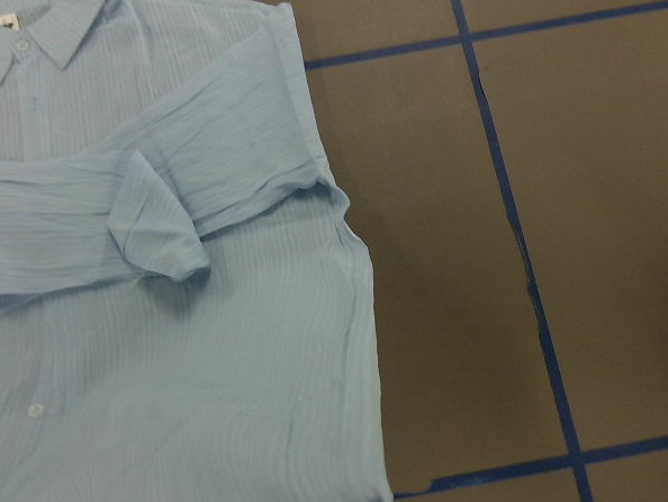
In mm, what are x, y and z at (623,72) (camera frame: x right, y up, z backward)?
(281, 173, -501)

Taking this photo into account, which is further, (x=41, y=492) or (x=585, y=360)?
(x=585, y=360)

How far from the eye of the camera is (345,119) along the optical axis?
1.650 ft

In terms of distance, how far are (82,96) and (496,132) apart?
0.401 metres

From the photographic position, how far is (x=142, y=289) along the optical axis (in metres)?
0.462

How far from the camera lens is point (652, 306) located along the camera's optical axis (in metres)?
0.442

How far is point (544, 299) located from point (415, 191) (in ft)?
0.487

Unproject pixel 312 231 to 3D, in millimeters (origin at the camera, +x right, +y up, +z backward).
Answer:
(-20, 18, -470)

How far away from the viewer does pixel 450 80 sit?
508 millimetres

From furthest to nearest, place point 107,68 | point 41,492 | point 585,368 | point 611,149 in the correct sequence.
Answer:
1. point 107,68
2. point 611,149
3. point 585,368
4. point 41,492

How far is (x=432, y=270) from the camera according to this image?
1.508 feet

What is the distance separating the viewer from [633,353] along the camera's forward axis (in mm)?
433

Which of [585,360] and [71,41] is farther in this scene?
[71,41]

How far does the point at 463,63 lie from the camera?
1.681 ft

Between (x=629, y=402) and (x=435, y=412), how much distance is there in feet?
0.523

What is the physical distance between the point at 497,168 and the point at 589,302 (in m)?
0.144

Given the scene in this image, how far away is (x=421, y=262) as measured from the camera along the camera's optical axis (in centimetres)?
46.2

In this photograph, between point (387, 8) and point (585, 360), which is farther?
point (387, 8)

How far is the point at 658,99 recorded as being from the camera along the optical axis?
0.492 metres

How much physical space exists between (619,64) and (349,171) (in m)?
0.285

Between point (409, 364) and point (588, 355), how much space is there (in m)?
0.151

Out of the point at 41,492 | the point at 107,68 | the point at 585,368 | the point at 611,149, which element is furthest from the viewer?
the point at 107,68

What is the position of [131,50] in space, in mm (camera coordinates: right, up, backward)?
(-205, 203, -530)
